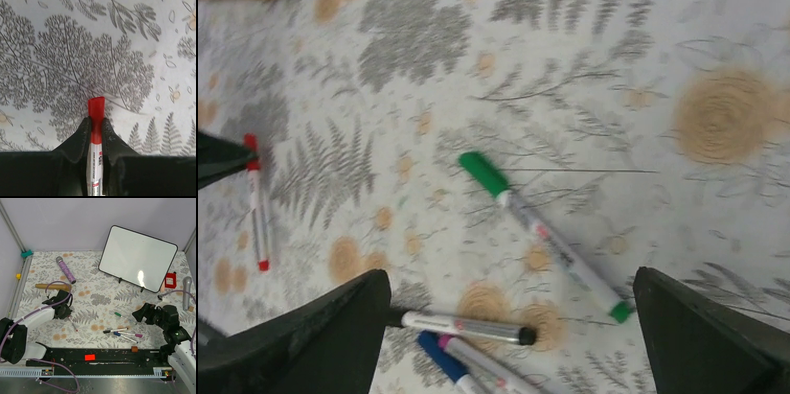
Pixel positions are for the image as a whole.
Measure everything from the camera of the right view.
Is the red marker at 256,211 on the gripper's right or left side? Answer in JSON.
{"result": "left"}
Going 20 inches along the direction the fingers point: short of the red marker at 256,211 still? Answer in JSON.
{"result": false}
